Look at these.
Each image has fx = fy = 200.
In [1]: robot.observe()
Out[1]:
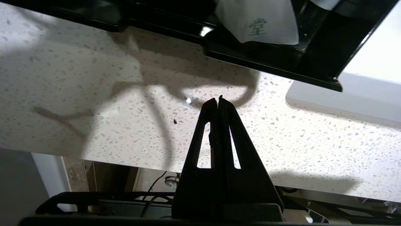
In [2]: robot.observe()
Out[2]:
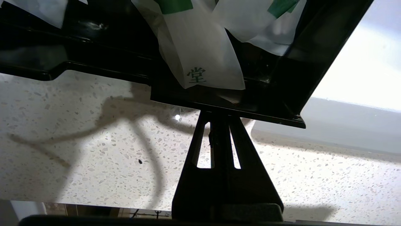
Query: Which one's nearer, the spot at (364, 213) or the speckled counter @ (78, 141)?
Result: The speckled counter @ (78, 141).
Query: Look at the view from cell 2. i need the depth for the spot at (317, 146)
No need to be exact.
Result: ~0.22 m.
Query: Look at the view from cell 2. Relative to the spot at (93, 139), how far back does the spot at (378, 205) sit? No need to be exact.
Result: ~0.09 m.
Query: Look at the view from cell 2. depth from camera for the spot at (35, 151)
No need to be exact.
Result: ~0.18 m.
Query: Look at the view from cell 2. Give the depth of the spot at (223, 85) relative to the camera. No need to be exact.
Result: ~0.13 m.
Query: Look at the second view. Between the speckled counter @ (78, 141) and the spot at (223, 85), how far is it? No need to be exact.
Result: ~0.14 m.
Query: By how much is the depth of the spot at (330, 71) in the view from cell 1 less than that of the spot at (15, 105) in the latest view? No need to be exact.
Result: 0.03 m.
